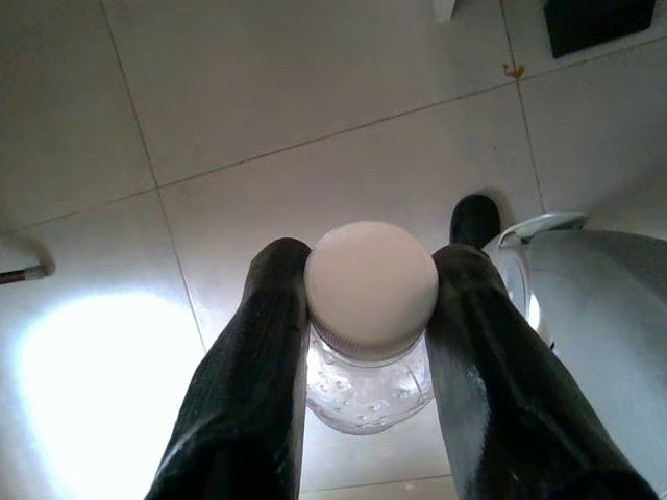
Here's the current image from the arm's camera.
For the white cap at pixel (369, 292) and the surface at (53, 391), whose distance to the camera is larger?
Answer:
the surface at (53, 391)
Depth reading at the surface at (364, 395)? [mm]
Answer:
108 mm
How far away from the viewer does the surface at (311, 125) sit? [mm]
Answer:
642 mm
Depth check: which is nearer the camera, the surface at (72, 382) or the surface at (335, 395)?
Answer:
the surface at (335, 395)
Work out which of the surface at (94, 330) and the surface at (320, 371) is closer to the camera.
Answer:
the surface at (320, 371)
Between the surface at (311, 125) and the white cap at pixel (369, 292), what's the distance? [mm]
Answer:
593 mm
